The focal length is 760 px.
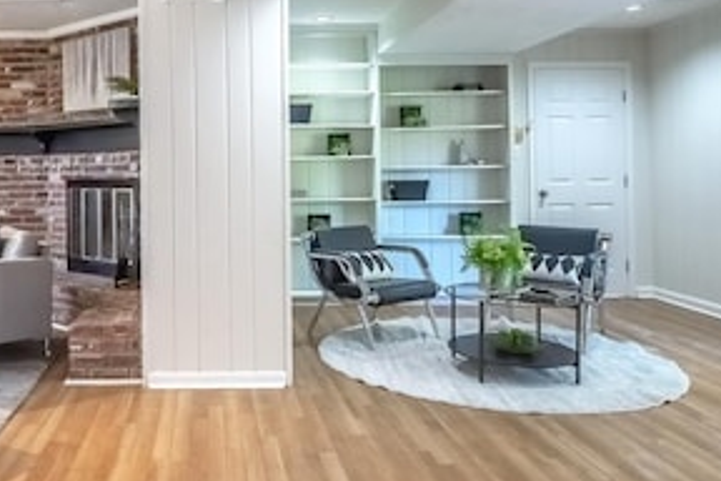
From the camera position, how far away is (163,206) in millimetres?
4142

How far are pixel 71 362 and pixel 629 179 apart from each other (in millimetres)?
5255

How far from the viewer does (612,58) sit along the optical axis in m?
7.24

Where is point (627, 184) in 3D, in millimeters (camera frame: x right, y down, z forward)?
(2328, -556, 7387)

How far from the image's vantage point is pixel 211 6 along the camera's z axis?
4.10 m

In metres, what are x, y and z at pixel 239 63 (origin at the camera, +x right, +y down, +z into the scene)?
(-0.69, -1.00, 4.15)

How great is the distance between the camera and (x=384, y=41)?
661 centimetres

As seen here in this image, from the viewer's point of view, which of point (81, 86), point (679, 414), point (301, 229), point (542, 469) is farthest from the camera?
point (301, 229)

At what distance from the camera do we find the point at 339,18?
6.50 metres

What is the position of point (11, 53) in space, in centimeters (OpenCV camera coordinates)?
(-307, -163, 610)

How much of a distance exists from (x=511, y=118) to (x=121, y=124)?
360 centimetres

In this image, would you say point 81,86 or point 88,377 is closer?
point 88,377

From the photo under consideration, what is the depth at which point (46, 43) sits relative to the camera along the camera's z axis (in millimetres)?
6129

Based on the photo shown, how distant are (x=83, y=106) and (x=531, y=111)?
4012mm

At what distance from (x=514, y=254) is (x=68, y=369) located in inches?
105

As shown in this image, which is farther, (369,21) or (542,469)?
(369,21)

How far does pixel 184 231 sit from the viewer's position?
4189mm

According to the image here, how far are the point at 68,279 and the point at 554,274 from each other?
357cm

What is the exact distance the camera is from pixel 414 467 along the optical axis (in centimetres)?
335

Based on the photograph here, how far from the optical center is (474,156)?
24.3 ft

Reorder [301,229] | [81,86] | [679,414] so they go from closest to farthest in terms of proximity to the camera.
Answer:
[679,414] < [81,86] < [301,229]

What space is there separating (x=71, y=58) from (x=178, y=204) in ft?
8.64

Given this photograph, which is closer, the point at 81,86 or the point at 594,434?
the point at 594,434
